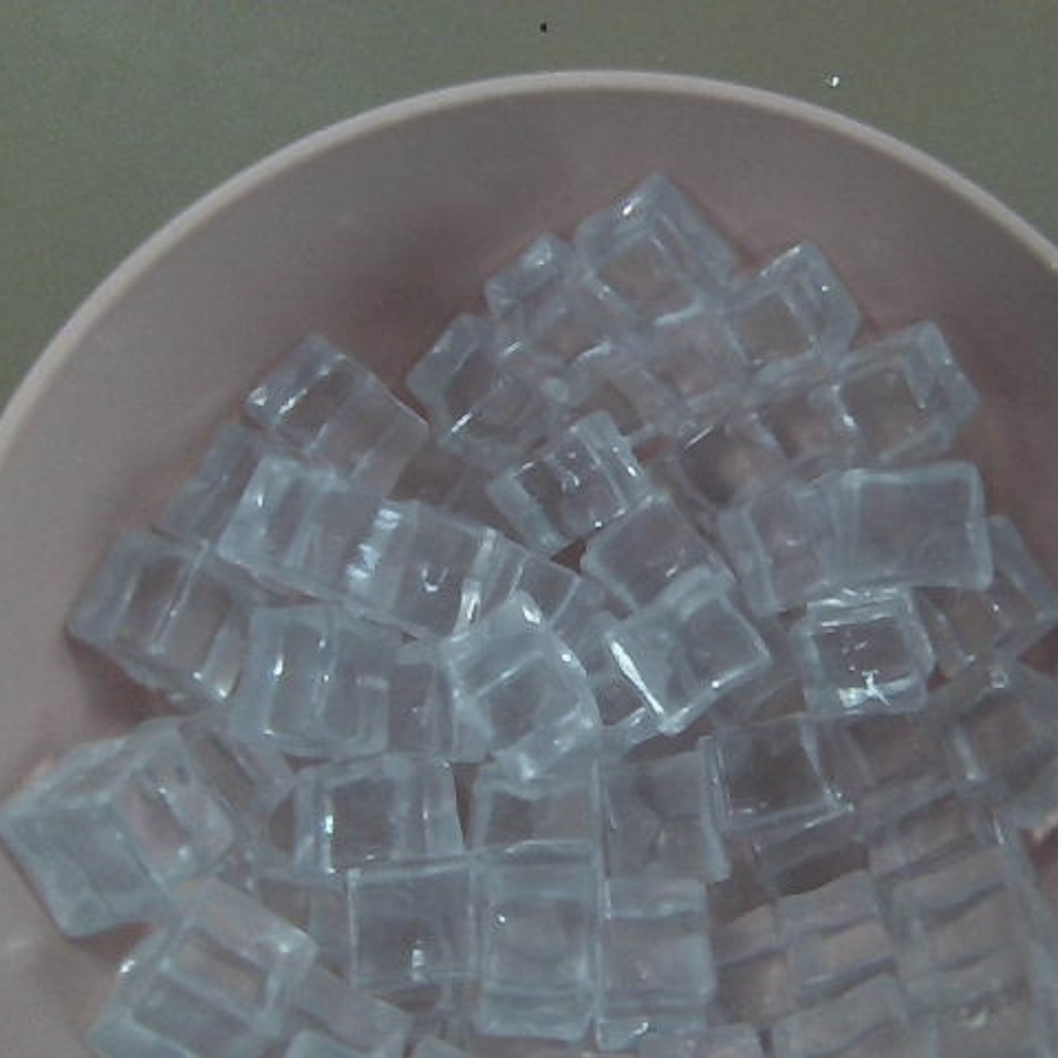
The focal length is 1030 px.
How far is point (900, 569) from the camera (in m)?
0.197
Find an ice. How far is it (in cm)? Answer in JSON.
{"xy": [120, 825], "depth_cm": 15.3}
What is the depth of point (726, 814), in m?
0.204
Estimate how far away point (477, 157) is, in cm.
17.7
